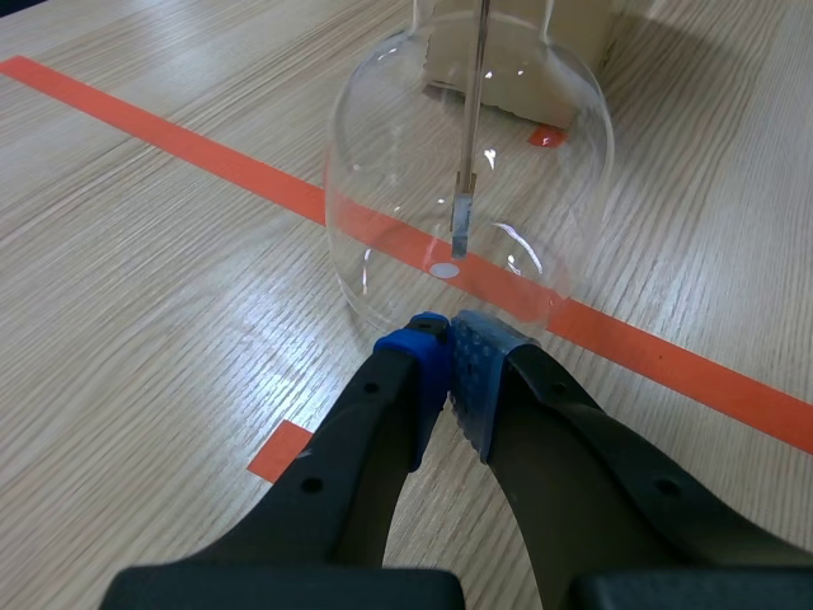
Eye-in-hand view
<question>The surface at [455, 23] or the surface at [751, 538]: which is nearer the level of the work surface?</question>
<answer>the surface at [455, 23]</answer>
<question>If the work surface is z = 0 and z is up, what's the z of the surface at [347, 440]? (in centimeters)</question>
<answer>about 8.2 cm</answer>
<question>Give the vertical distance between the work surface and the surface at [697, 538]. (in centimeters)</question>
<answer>about 9.4 cm</answer>
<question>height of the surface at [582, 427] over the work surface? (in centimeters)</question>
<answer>about 8.2 cm</answer>
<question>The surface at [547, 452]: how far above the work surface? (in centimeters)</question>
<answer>about 7.3 cm</answer>
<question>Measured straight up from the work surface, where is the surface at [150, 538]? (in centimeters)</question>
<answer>about 0.0 cm</answer>
